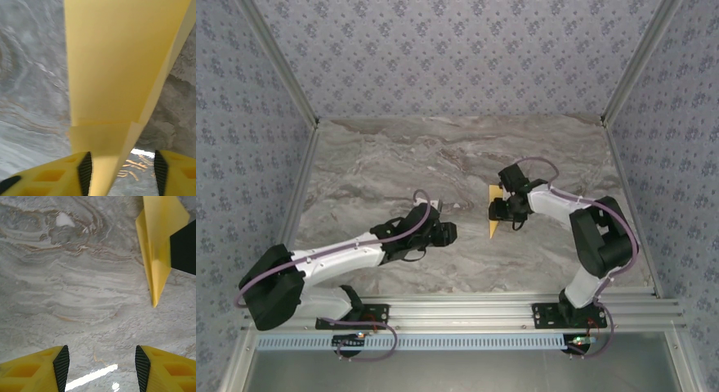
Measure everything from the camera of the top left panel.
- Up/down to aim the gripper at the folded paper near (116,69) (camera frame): Up.
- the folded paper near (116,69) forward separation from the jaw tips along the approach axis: 0.02 meters.
